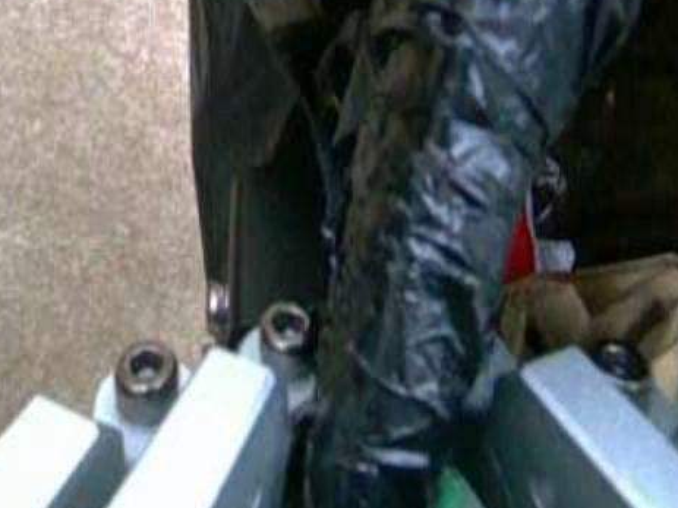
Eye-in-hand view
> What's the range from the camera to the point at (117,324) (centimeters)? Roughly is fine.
44 centimeters
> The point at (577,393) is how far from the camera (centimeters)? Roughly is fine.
9 centimeters
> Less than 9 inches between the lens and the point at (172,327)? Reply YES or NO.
NO
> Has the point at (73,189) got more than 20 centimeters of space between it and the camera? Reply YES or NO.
YES
